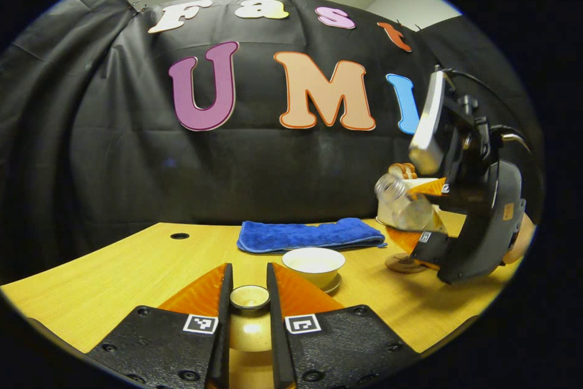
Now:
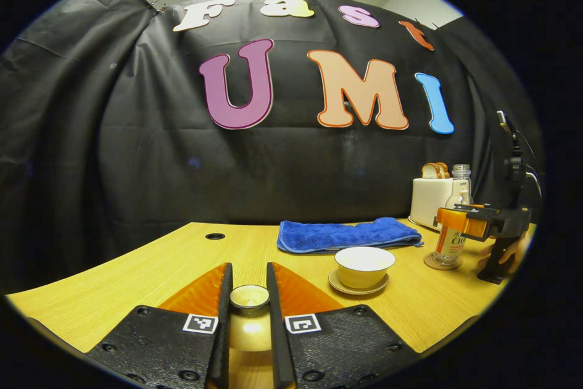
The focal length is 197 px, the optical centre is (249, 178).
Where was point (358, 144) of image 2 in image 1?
[321, 144]
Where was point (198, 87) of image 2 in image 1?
[167, 90]
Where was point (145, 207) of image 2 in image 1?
[114, 208]
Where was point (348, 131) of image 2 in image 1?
[312, 132]
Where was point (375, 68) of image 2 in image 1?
[343, 69]
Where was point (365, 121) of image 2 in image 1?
[329, 123]
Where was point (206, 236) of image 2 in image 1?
[171, 236]
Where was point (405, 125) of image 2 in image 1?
[371, 126]
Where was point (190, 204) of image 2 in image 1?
[156, 205]
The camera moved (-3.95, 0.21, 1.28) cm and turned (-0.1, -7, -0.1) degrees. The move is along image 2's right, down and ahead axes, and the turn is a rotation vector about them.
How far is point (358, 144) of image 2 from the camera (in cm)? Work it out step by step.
In image 1: (321, 144)
Lens distortion: too large to triangulate
Depth by eye ≈ 51.7 cm
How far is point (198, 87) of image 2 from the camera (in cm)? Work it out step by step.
In image 1: (167, 90)
Lens distortion: too large to triangulate
Depth by eye ≈ 60.7 cm
